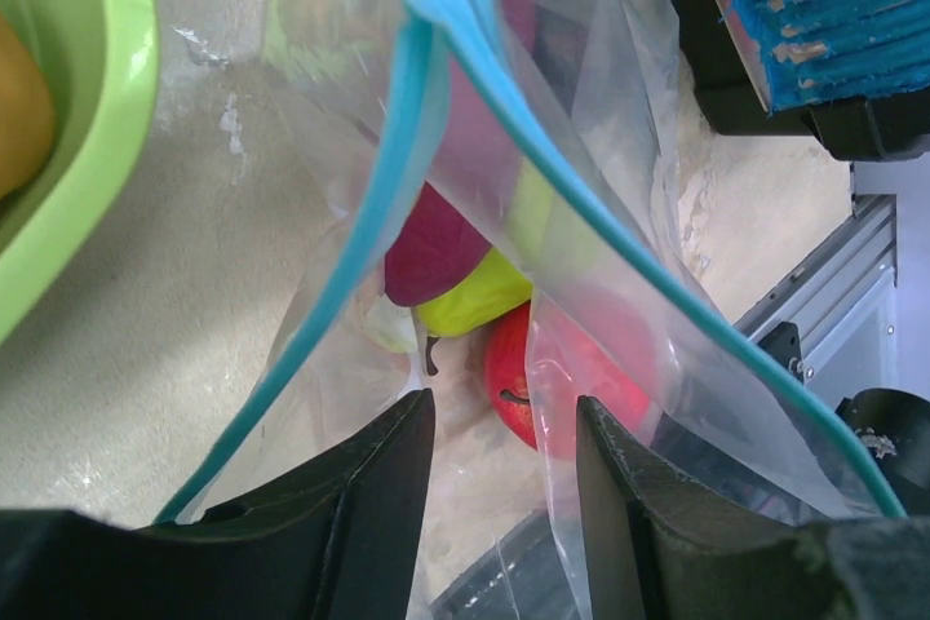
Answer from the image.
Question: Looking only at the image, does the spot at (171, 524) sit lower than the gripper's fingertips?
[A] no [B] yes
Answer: [B]

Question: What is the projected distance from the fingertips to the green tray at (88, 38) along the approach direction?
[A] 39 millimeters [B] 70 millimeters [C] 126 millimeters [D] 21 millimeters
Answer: [A]

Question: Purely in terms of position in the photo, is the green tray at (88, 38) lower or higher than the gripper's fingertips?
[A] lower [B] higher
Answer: [B]

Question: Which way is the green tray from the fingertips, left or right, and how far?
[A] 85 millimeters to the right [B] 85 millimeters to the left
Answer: [B]

